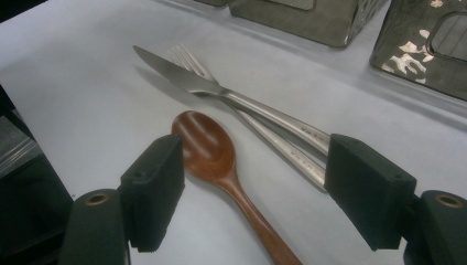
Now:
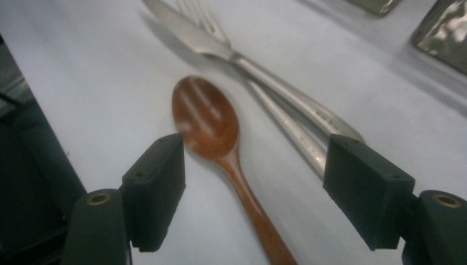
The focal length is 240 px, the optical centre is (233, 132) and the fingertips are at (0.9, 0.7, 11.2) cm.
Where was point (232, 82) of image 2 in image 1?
[224, 113]
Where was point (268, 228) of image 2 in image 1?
[273, 237]
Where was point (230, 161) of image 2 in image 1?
[230, 181]
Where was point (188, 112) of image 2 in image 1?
[187, 141]
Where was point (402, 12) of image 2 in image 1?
[358, 44]
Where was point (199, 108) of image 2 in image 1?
[197, 137]
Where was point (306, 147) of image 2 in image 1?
[297, 160]
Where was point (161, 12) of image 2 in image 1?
[156, 64]
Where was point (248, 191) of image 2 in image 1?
[249, 205]
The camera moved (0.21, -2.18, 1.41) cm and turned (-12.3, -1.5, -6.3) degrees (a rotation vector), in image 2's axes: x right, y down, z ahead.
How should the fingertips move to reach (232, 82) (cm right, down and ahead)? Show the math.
Same point in image 1: (224, 113)
Lens distortion: small
With the camera's turn undone = (224, 113) rotated by (12.3, 1.5, 6.3) degrees = (235, 59)
Disparity in y = 59 − 82 = -23 px
Pixels from centre = 59 − 132 = -73 px
Depth = (focal length × move down − pixels from centre × move ahead) ÷ disparity = (240 × (-2.18) − (-73) × 1.41) ÷ (-23) = (-523.2 − (-102.93)) ÷ (-23) = -420.27 ÷ (-23) = 18.3 cm
Right of the camera = (x − centre x) × depth ÷ focal length = (232 − 233) × 18.3 ÷ 240 = -0.1 cm
Down from the camera = (y − centre y) × depth ÷ focal length = (82 − 132) × 18.3 ÷ 240 = -3.8 cm
From the fingertips = (right, down, depth) − fingertips = (-0.1, -3.8, 18.3) − (0.9, 0.7, 11.2) = (-1.0, -4.5, 7.1) cm
Between the fingers? no
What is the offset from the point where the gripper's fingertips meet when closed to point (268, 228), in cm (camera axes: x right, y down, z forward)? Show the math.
Same point in image 1: (273, 237)
Lens distortion: small
With the camera's turn undone = (273, 237) rotated by (12.3, 1.5, 6.3) degrees = (268, 184)
Disparity in y = 184 − 228 = -44 px
Pixels from centre = 184 − 132 = 52 px
Depth = (focal length × move down − pixels from centre × move ahead) ÷ disparity = (240 × (-2.18) − 52 × 1.41) ÷ (-44) = (-523.2 − 73.32) ÷ (-44) = -596.52 ÷ (-44) = 13.6 cm
Right of the camera = (x − centre x) × depth ÷ focal length = (268 − 233) × 13.6 ÷ 240 = 2.0 cm
Down from the camera = (y − centre y) × depth ÷ focal length = (228 − 132) × 13.6 ÷ 240 = 5.4 cm
From the fingertips = (right, down, depth) − fingertips = (2.0, 5.4, 13.6) − (0.9, 0.7, 11.2) = (1.1, 4.7, 2.4) cm
Between the fingers? no
